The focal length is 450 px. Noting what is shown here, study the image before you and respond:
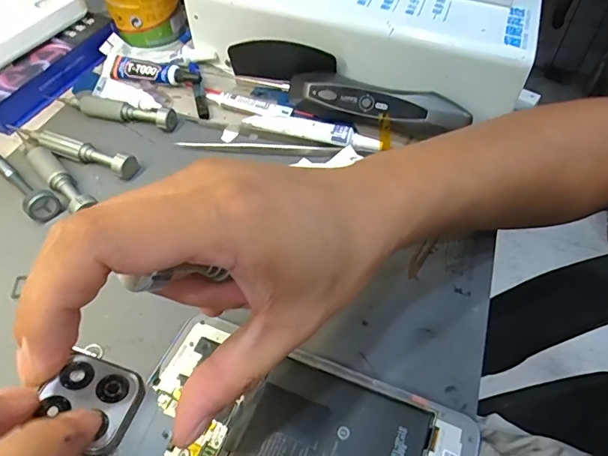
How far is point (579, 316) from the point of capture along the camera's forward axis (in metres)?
0.393

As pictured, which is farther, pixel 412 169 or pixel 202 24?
pixel 202 24

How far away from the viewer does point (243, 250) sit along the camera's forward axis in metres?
0.134

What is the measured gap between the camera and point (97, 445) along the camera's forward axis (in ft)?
0.462

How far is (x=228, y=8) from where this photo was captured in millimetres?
372

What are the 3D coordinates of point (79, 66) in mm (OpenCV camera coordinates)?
(-197, -142, 409)

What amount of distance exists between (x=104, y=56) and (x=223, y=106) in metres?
0.129

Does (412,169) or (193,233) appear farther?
(412,169)

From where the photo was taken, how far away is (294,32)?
1.208 feet

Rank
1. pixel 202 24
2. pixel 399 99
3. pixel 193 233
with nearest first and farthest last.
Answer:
1. pixel 193 233
2. pixel 399 99
3. pixel 202 24

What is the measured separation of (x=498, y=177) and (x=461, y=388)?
0.369ft

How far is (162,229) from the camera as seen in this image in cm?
12.5

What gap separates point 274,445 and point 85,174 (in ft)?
0.759

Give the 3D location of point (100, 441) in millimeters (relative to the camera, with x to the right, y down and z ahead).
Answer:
(-62, 65, 142)

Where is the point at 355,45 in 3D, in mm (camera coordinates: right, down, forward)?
(41, -143, 350)

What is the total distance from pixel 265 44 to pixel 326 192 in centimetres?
24.3

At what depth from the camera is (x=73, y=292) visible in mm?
120

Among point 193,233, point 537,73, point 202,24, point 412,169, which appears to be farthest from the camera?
point 537,73

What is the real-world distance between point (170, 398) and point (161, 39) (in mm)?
350

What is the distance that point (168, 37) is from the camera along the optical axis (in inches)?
17.33

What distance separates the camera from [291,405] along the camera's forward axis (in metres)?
0.222

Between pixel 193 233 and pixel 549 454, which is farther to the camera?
pixel 549 454

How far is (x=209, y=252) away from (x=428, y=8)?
31.3 cm
